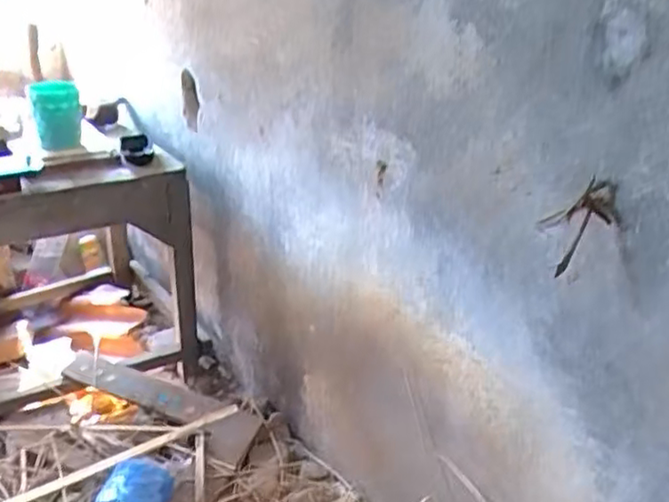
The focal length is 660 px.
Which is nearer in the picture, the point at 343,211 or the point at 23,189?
the point at 343,211

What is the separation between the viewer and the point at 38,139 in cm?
118.7

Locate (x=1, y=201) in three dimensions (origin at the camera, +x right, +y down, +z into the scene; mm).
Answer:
(-537, -80, 1070)

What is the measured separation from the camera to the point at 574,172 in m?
0.623

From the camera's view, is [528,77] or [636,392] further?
[528,77]

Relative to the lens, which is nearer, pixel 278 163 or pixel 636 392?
pixel 636 392

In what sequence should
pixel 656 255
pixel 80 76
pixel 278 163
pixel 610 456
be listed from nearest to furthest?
pixel 656 255 < pixel 610 456 < pixel 278 163 < pixel 80 76

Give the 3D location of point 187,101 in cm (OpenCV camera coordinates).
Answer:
(-27.5, -27.9, 124.1)

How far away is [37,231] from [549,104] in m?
0.858

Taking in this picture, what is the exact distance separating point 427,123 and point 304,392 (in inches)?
21.98

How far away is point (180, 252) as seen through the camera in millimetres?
1269

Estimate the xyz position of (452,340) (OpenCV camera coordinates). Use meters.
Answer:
(0.141, 0.107, 0.793)

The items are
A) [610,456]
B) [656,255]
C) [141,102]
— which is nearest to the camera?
[656,255]

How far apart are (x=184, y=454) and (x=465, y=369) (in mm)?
553

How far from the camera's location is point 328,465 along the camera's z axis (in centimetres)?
113.9

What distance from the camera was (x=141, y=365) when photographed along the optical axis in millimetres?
1336

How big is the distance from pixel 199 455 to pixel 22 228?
0.482 meters

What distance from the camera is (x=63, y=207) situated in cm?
110.6

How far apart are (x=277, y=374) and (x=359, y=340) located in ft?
1.057

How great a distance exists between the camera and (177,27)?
45.68 inches

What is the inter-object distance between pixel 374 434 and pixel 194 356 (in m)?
0.566

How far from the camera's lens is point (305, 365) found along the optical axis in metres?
1.166

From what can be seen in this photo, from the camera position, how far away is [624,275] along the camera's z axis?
1.953 feet
